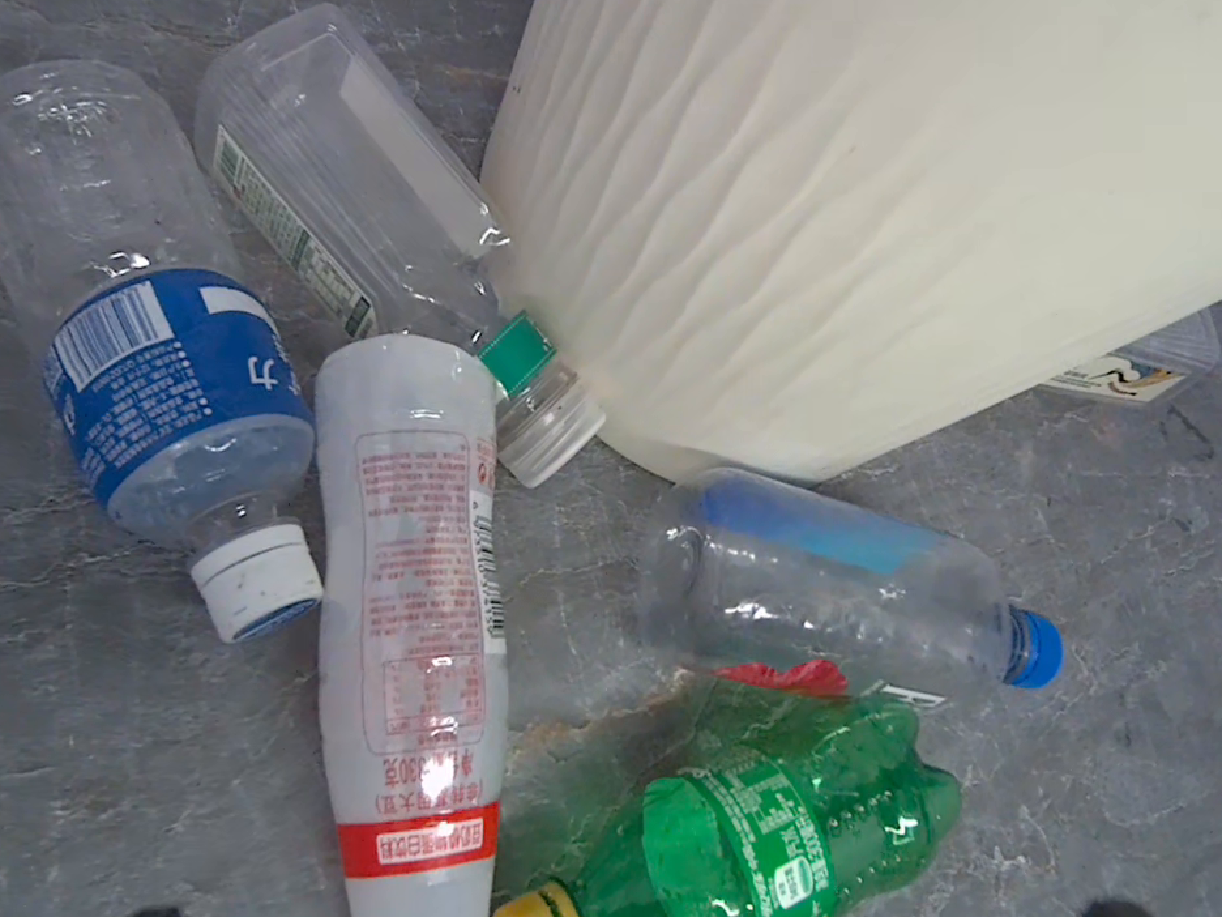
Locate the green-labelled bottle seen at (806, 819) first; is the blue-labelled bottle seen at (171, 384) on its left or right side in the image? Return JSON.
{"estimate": "left"}
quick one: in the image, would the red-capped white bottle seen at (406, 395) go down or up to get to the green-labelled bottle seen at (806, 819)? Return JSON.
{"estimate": "down"}
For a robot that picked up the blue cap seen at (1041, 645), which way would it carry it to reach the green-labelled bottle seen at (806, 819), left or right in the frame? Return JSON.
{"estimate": "left"}
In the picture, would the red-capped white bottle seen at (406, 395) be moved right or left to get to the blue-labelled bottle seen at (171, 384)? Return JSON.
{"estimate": "left"}
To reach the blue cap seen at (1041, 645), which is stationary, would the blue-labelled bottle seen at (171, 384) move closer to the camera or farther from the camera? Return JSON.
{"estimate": "farther"}
